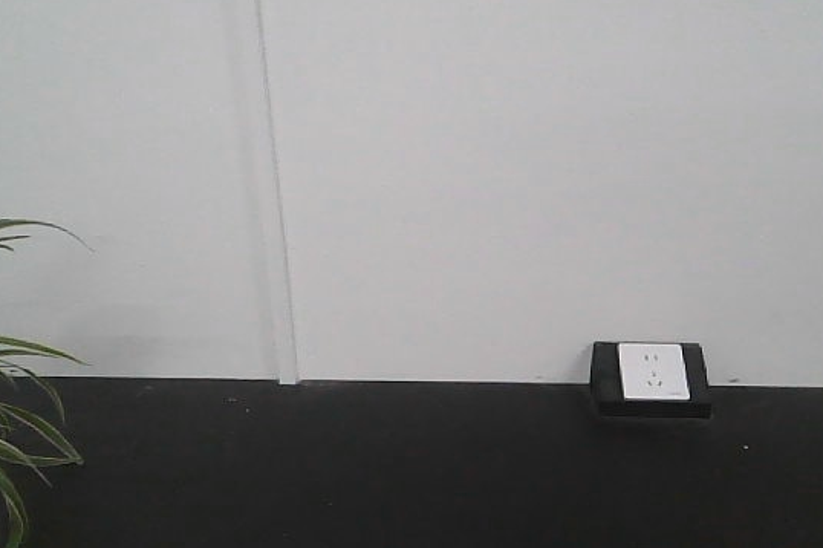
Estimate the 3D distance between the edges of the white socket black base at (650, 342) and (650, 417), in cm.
10.5
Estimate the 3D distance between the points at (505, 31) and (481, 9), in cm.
3.7
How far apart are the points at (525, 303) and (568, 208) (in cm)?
14.2
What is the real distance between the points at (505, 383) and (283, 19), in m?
0.554
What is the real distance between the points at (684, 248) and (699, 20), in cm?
27.8
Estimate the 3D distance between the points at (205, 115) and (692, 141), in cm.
61.2
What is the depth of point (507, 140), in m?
0.939
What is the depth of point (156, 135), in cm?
96.2
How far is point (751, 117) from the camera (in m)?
0.928
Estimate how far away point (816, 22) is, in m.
0.878
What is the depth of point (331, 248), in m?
1.008
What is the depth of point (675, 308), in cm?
102.9
